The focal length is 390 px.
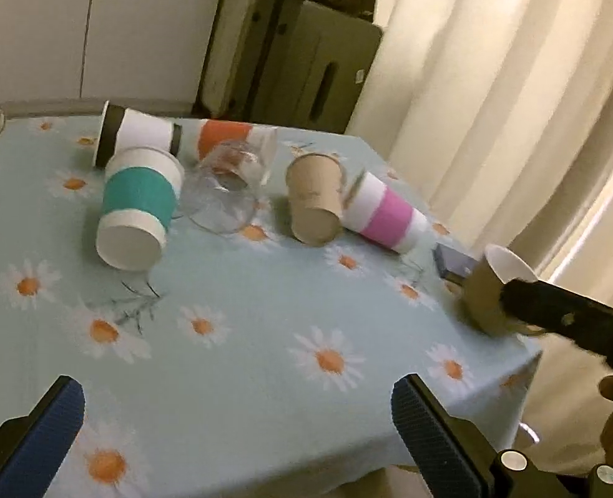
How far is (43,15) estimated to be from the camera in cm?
98.8

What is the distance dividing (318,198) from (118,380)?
0.250 m

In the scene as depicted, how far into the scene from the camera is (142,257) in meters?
0.283

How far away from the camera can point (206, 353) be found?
26.3 centimetres

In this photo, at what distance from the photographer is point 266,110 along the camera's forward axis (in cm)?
124.6

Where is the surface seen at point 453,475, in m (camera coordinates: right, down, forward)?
(0.036, 0.051, 0.074)

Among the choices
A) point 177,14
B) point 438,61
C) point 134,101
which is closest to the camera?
point 438,61

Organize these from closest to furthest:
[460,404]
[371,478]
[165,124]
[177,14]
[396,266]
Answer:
[460,404] < [165,124] < [396,266] < [371,478] < [177,14]

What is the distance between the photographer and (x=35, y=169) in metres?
0.343

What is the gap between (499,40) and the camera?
0.863m

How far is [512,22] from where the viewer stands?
0.811m

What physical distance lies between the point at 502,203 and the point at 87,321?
0.967 metres

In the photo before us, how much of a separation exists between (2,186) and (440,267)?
1.686 ft

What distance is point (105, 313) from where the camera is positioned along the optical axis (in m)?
0.253

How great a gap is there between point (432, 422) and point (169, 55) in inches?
64.39

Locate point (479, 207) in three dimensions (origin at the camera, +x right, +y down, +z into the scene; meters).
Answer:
(0.489, -0.120, 1.004)

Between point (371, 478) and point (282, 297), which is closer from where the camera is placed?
point (282, 297)

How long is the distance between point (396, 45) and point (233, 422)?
1293mm

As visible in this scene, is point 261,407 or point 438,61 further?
point 438,61

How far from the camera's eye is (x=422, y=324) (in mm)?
376

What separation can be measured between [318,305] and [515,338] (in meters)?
0.271

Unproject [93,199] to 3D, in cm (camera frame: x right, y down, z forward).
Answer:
(-21.0, -5.3, 34.2)

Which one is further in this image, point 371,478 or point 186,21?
point 186,21
